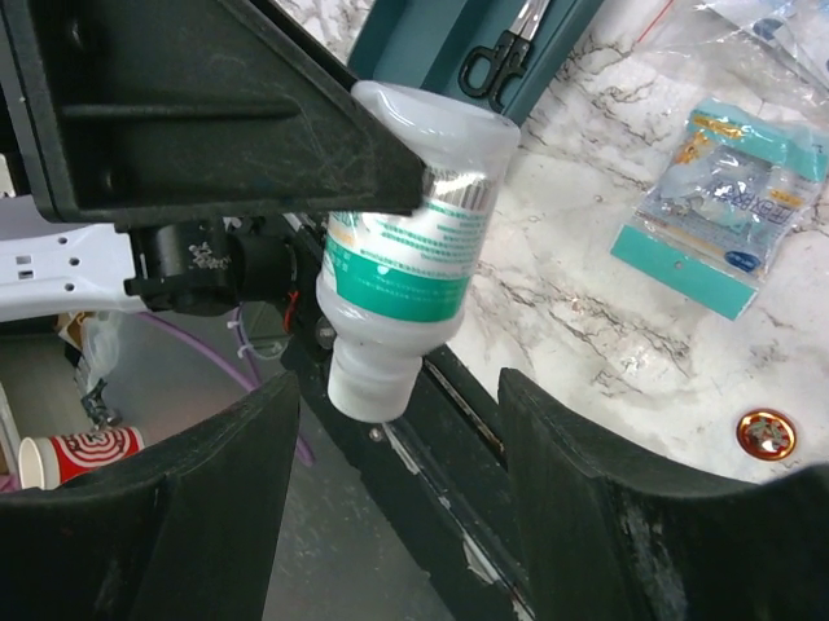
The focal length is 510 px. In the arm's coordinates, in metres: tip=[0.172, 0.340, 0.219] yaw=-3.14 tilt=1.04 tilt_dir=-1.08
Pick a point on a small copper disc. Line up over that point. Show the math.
Small copper disc: pixel (767, 436)
Where the gripper would land: (408, 378)
Gap right in the picture ≈ 0.077 m
Gap up in the picture ≈ -0.046 m
Picture right, in the arm's axes = (cos(yaw), sin(yaw)) = (cos(-3.14), sin(-3.14)) = (-1.000, -0.002)
Picture up, in the arm's axes = (-sin(yaw), cos(yaw)) = (0.002, -1.000)
Move = gap right × picture right + gap up × picture up = 0.077 × (-1.000, -0.002) + (-0.046) × (0.002, -1.000) = (-0.077, 0.046) m
Goal = tip + move = (0.172, 0.340) + (-0.077, 0.046) = (0.095, 0.386) m
Length of the move = √((-0.077)² + 0.046²) = 0.090 m
Already lined up (within 0.02 m)? 0.090 ≥ 0.02, so no
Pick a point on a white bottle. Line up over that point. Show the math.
White bottle: pixel (395, 277)
Where the gripper would land: (408, 378)
Gap right in the picture ≈ 0.011 m, ignoring height (the point only appears left of the landing spot because of the viewpoint)
Gap up in the picture ≈ 0.029 m
Picture right, in the arm's axes = (cos(yaw), sin(yaw)) = (cos(-3.14), sin(-3.14)) = (-1.000, -0.002)
Picture up, in the arm's axes = (-sin(yaw), cos(yaw)) = (0.002, -1.000)
Move = gap right × picture right + gap up × picture up = 0.011 × (-1.000, -0.002) + 0.029 × (0.002, -1.000) = (-0.011, -0.029) m
Goal = tip + move = (0.172, 0.340) + (-0.011, -0.029) = (0.161, 0.311) m
Length of the move = √((-0.011)² + (-0.029)²) = 0.031 m
Already lined up (within 0.02 m)? 0.031 ≥ 0.02, so no
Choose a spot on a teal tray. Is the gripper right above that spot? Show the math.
Teal tray: pixel (416, 44)
Where the gripper would land: (408, 378)
Gap right in the picture ≈ -0.145 m
Gap up in the picture ≈ 0.225 m
Picture right, in the arm's axes = (cos(yaw), sin(yaw)) = (cos(-3.14), sin(-3.14)) = (-1.000, -0.002)
Picture up, in the arm's axes = (-sin(yaw), cos(yaw)) = (0.002, -1.000)
Move = gap right × picture right + gap up × picture up = -0.145 × (-1.000, -0.002) + 0.225 × (0.002, -1.000) = (0.145, -0.225) m
Goal = tip + move = (0.172, 0.340) + (0.145, -0.225) = (0.317, 0.115) m
Length of the move = √(0.145² + (-0.225)²) = 0.268 m
Lined up (within 0.02 m)? 0.268 ≥ 0.02, so no
